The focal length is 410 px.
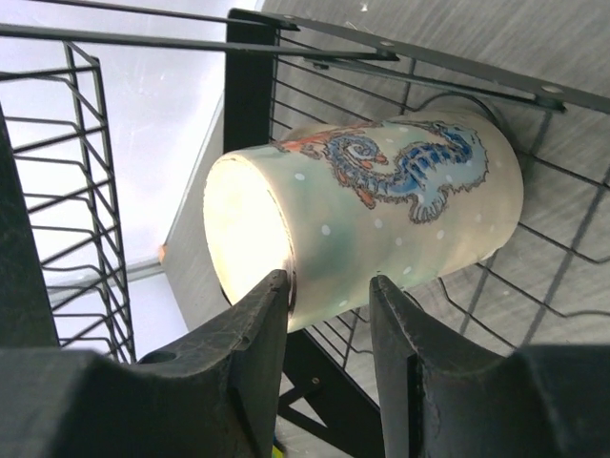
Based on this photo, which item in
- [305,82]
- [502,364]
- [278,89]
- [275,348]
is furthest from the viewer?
[278,89]

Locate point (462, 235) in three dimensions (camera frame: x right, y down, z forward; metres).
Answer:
(0.074, 0.003, 0.187)

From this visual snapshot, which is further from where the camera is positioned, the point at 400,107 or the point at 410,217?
the point at 400,107

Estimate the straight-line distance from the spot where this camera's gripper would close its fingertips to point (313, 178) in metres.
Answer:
0.04

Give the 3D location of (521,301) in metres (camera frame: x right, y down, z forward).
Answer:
(0.135, 0.045, 0.245)

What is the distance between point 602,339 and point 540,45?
0.529 feet

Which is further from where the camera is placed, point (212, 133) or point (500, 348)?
point (212, 133)

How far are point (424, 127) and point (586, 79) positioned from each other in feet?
0.28

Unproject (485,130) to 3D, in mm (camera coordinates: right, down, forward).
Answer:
(96, -52, 211)

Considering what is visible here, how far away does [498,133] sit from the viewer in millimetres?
215

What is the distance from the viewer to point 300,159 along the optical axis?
0.16 metres

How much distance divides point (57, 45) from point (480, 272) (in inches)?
16.44

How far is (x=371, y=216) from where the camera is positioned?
15.8 cm

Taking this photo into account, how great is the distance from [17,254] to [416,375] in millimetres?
90

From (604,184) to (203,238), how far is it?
562 millimetres

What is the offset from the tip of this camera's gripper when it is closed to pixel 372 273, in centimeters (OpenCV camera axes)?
(1.8, -0.2, 1.2)

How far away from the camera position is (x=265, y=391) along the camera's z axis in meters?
0.10

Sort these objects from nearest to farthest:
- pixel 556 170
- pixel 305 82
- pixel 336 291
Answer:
pixel 336 291 < pixel 556 170 < pixel 305 82

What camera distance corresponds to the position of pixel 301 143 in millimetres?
168

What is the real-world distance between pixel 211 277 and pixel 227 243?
0.51m

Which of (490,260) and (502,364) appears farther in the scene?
(490,260)

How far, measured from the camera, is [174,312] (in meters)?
0.93

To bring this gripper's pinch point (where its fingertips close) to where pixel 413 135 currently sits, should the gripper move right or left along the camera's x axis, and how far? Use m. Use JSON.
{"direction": "right", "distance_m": 0.042}

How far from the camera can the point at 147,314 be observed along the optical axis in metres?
0.90

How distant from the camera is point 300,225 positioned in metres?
0.14

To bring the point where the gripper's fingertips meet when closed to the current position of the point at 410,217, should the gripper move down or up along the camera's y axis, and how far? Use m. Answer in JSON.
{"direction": "up", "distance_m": 0.025}

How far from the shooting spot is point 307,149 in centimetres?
16.3
